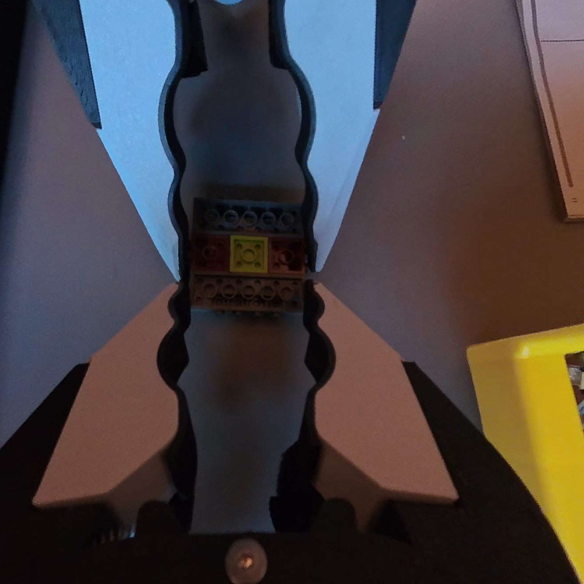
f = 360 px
depth of the point at (7, 421): 13 centimetres
the point at (24, 68) distance to camera: 16 centimetres
real distance the point at (2, 236) to the point at (403, 344): 19 centimetres
Distance (the point at (140, 131), the point at (24, 68)): 11 centimetres
distance the point at (363, 248) to the point at (7, 421): 17 centimetres
